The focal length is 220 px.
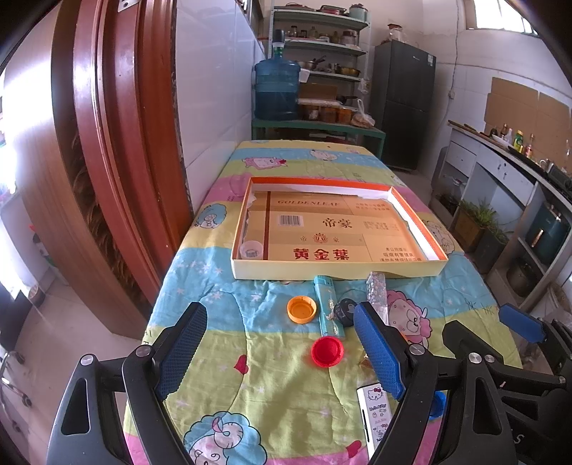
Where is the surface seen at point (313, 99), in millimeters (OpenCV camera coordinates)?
(192, -890, 1129)

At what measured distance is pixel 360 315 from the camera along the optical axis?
4.26 inches

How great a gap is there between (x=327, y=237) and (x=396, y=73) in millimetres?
2269

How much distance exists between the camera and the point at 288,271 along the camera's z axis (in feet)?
0.830

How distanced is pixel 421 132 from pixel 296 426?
2.681m

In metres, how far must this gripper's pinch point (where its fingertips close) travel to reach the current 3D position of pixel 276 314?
0.105

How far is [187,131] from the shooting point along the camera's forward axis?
32.8 centimetres

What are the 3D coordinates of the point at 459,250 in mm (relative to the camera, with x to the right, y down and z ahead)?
(340, 11, 323)

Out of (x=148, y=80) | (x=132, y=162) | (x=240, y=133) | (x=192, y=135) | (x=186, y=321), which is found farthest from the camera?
(x=240, y=133)

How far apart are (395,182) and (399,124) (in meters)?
1.920

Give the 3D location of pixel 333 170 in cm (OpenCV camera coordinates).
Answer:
(13.8, -19.8, 55.4)

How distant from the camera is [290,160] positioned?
0.593m

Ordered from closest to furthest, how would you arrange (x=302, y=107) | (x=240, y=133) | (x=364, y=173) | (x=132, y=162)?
(x=132, y=162) → (x=364, y=173) → (x=240, y=133) → (x=302, y=107)

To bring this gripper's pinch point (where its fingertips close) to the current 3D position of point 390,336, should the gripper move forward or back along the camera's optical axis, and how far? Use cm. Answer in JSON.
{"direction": "back", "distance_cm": 4.9}

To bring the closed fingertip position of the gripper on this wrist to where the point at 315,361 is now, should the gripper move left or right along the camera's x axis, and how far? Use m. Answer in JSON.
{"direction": "right", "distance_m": 0.031}

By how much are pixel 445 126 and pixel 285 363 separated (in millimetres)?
2620

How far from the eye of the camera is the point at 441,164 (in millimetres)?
1445

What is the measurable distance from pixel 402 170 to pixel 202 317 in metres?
2.660

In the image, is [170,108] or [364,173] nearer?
[170,108]

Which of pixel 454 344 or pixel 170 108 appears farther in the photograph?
pixel 170 108

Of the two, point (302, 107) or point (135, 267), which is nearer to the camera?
point (135, 267)

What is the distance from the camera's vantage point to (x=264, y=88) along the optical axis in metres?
1.037

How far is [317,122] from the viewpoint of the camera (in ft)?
3.743

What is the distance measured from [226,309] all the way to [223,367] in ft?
0.218

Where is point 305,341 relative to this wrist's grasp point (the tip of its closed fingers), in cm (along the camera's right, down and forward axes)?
(2.3, 6.1, 7.5)

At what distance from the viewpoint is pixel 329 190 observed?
430mm

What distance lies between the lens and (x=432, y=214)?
0.419m
